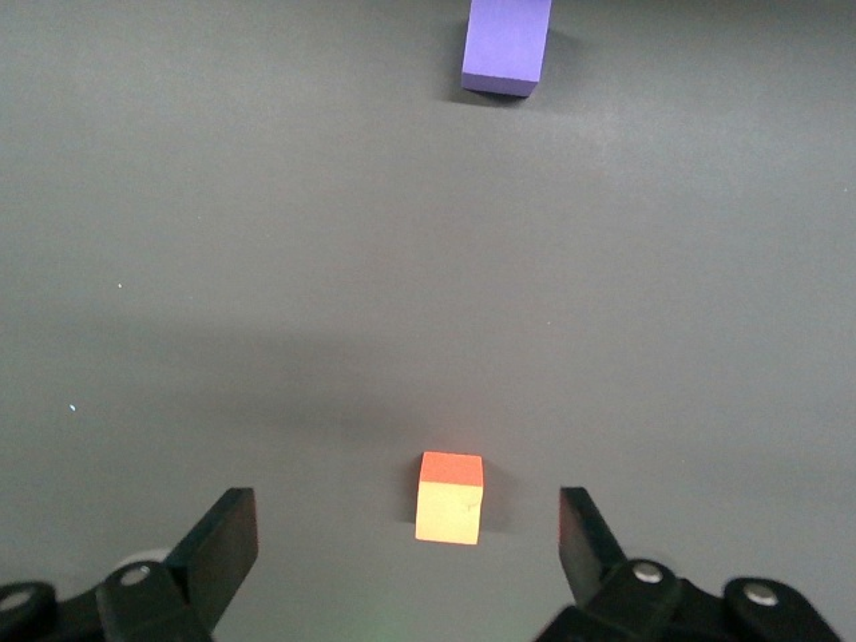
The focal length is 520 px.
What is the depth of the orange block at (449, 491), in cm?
49.6
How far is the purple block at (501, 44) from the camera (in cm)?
40.2
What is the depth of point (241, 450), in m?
0.551
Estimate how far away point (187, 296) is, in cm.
51.8
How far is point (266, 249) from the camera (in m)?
0.502
